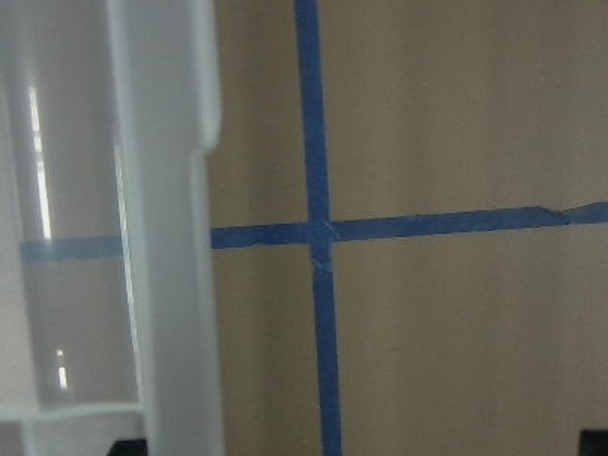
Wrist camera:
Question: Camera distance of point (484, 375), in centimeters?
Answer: 33.9

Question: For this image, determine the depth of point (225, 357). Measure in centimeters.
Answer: 33.4

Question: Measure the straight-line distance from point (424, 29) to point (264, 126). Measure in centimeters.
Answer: 8.1

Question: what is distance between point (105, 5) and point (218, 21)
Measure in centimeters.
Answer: 4.8

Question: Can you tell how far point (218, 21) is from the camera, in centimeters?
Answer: 29.3

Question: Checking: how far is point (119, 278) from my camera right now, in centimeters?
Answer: 32.3

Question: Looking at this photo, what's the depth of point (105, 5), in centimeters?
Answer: 29.1

